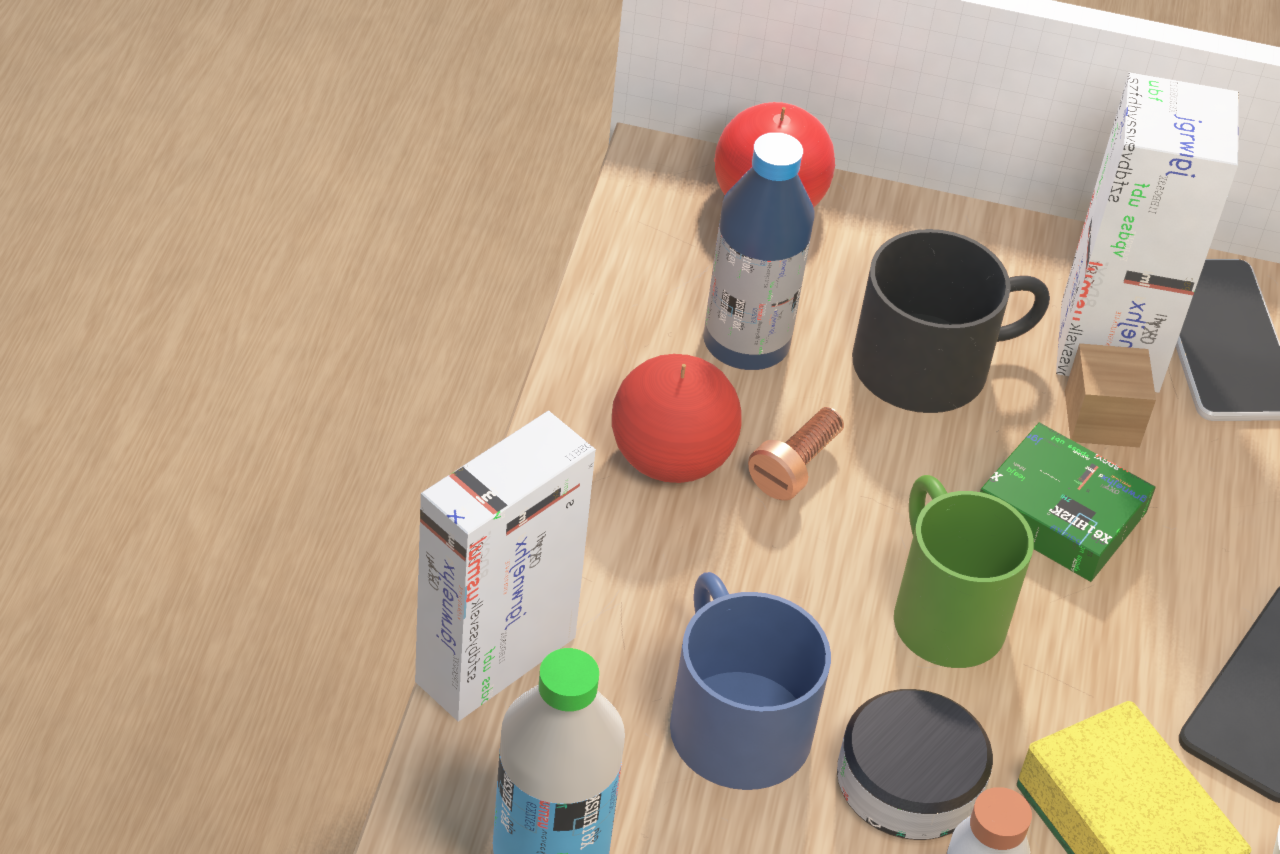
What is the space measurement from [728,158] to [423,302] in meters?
0.98

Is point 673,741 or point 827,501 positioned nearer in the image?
point 673,741

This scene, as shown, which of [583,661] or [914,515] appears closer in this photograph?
[583,661]

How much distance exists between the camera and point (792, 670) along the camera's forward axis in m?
1.45

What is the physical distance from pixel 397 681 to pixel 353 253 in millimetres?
569

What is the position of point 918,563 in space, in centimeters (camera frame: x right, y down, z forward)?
(16.2, 7.9, 145.4)

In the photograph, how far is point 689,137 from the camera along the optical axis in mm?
1797

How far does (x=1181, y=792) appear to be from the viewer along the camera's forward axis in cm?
139.6

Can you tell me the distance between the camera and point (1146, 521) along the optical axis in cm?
158.5

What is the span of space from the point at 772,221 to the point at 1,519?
1.11 meters

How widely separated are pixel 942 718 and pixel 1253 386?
388 mm

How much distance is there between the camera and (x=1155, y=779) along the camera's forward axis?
4.594ft

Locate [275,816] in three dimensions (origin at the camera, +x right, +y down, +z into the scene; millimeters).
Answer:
(-320, 342, 2194)

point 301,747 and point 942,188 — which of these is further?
point 301,747

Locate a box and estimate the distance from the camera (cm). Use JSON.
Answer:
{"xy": [1071, 499], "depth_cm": 155.6}

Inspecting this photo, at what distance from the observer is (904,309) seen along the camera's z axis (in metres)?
1.68

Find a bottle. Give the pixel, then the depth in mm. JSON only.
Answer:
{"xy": [760, 259], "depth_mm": 1571}

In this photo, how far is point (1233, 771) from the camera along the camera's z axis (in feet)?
4.76

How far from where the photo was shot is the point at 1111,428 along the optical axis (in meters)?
1.61
